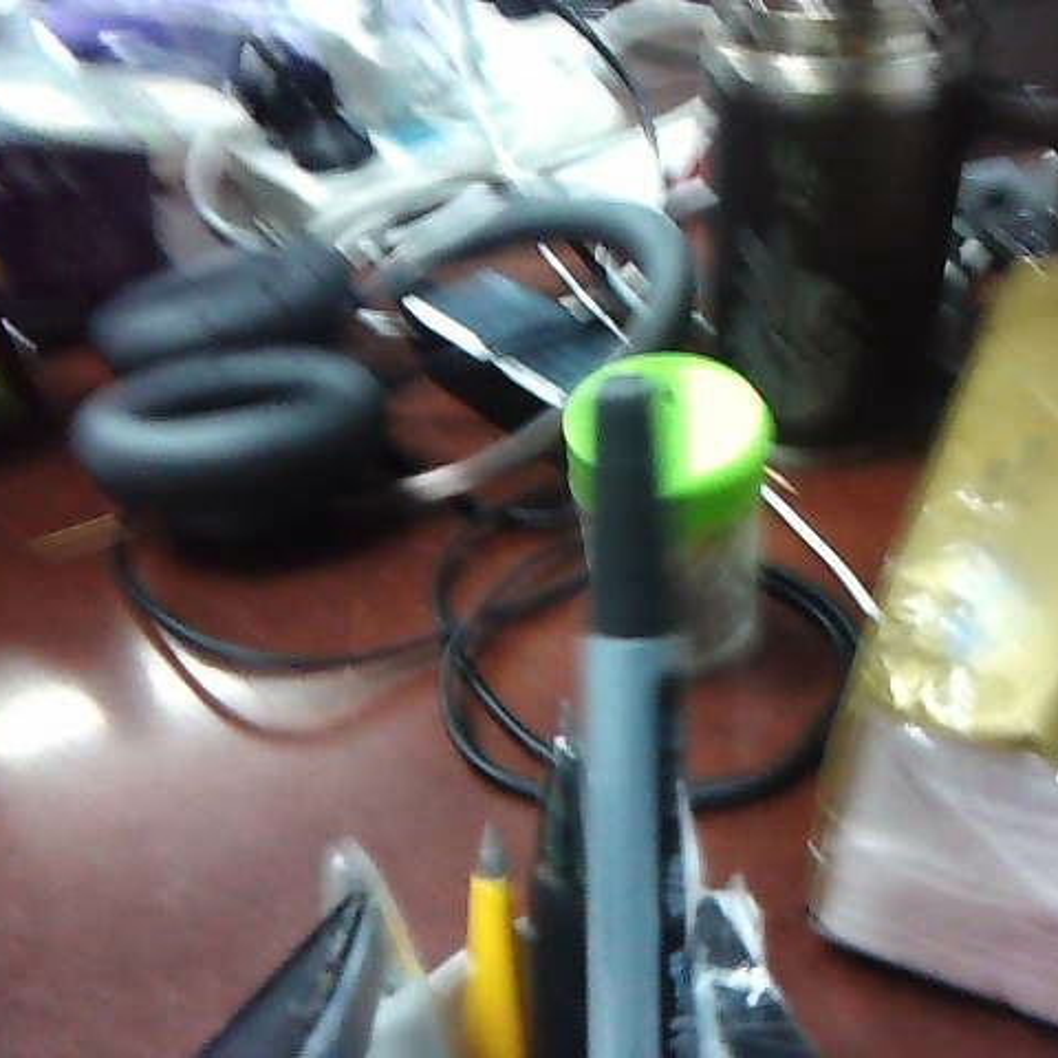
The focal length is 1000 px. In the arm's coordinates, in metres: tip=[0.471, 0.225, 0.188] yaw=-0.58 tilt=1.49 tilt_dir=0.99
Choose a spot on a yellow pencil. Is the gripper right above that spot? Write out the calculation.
Yellow pencil: pixel (488, 948)
Where the gripper would land: (564, 1052)
Error right in the image ~ -0.008 m
Error up in the image ~ 0.009 m
Image right, in the arm's axes = (cos(yaw), sin(yaw)) = (cos(-0.58), sin(-0.58)) = (0.836, -0.548)
Image up, in the arm's axes = (-sin(yaw), cos(yaw)) = (0.548, 0.836)
Move = error right * image right + error up * image up = -0.008 * (0.836, -0.548) + 0.009 * (0.548, 0.836) = (-0.002, 0.012) m
New position = tip + move = (0.471, 0.225) + (-0.002, 0.012) = (0.469, 0.237) m
Length of the move = sqrt((-0.002)**2 + 0.012**2) = 0.012 m
Lined up (within 0.02 m)? 0.012 < 0.02, so yes
